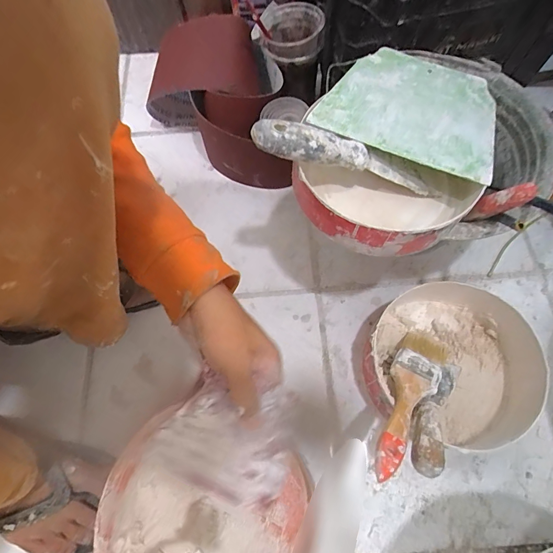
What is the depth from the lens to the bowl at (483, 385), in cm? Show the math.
Edge pixels: (363, 367), (548, 367)
Physical size parallel to the image plane: about 21.6 cm
Size in pixels = 548 - 363 = 185 px
Focal length: about 360 px
Distance = focal length * physical size / size in pixels = 360 * 21.6 / 185 = 42.0 cm
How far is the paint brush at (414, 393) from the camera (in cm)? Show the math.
Edge pixels: (408, 332), (390, 477)
Physical size parallel to the image plane: about 15.0 cm
Size in pixels = sqrt((408 - 390)^2 + (477 - 332)^2) = 146 px
Distance = focal length * physical size / size in pixels = 360 * 15.0 / 146 = 37.0 cm
